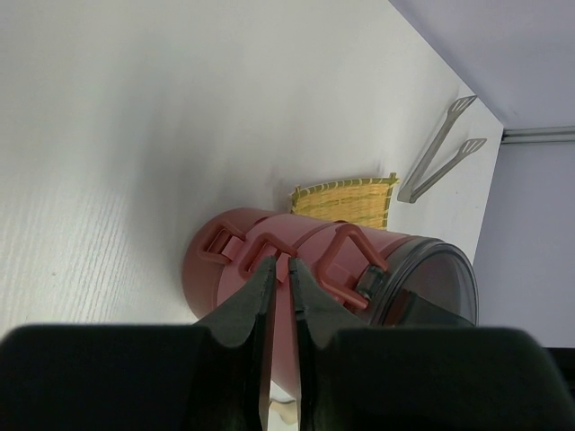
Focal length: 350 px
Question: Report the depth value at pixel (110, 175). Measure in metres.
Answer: Somewhere near 0.320 metres.

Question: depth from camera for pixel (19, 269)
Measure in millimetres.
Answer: Somewhere near 285 millimetres.

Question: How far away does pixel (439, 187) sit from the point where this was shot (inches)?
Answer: 27.3 inches.

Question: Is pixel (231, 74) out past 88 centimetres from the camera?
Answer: no

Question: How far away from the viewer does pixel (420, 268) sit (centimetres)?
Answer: Approximately 21.2 centimetres.

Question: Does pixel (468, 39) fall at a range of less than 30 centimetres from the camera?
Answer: no

